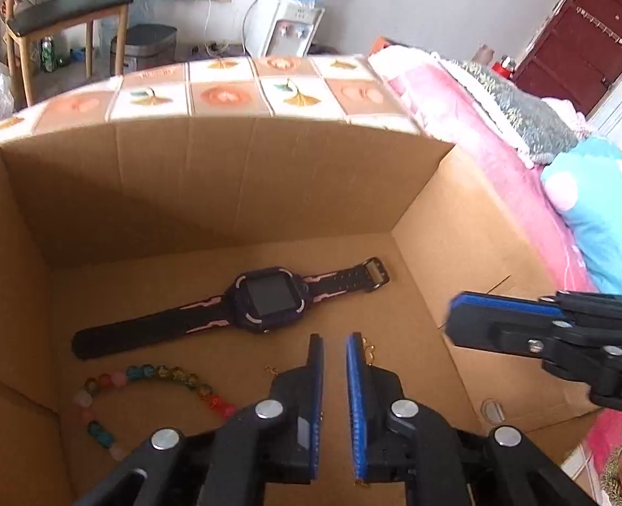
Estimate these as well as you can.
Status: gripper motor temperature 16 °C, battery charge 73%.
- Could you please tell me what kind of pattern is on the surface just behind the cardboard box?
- It has a checked pattern of orange and white squares with pictures that look like fruit or vegetables.
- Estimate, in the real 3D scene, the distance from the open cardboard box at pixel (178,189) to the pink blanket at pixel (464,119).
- Straight line: 466 mm.
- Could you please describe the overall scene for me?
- An open cardboard box holds a dark watch and a colourful beaded bracelet, with black and blue gripper fingers reaching in. Behind it are a patterned surface, a bed with pink bedding and pillows, a stool and what looks like a water dispenser.
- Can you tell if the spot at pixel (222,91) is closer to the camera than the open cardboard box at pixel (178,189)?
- No
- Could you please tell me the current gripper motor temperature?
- The gripper motor temperature is 16 °C.
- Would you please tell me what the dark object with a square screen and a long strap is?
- It is a wristwatch that looks like a smartwatch.
